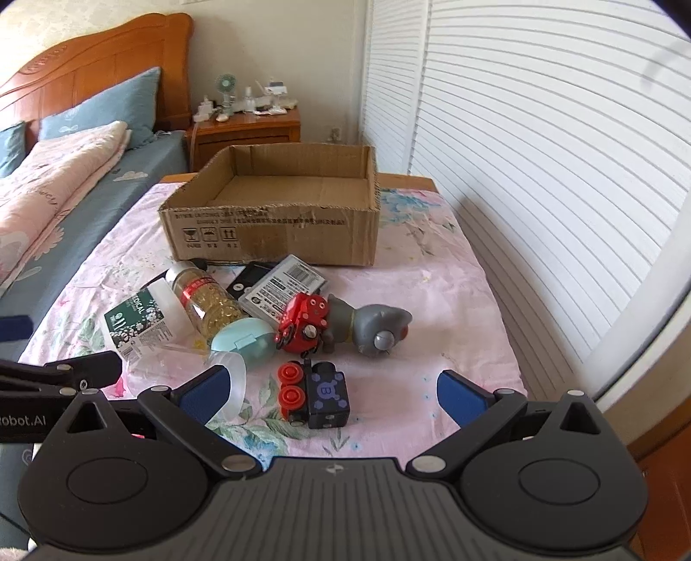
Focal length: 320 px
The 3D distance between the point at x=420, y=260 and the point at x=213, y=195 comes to 12.7 inches.
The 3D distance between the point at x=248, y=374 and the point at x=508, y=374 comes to 9.2 inches.
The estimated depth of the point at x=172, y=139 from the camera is 42.1 inches.
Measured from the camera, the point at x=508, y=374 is 10.3 inches away.
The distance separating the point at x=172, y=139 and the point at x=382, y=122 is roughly 33.8 inches.
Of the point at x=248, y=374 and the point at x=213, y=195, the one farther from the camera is the point at x=213, y=195.
